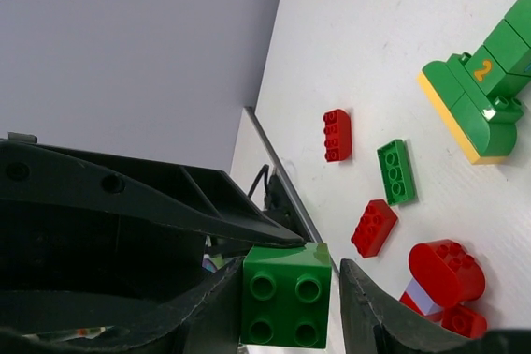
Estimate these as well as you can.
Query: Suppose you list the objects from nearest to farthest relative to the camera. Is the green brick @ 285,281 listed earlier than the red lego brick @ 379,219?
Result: yes
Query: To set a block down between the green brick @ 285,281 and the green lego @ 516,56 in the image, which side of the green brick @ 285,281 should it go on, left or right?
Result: right
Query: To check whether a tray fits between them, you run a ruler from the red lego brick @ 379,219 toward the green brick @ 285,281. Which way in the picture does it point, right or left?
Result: left
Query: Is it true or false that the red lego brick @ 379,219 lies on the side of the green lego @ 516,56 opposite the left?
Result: false
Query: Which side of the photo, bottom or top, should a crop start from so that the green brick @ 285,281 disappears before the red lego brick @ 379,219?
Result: bottom
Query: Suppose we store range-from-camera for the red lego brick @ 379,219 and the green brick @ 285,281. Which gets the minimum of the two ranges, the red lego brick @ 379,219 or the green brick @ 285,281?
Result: the green brick
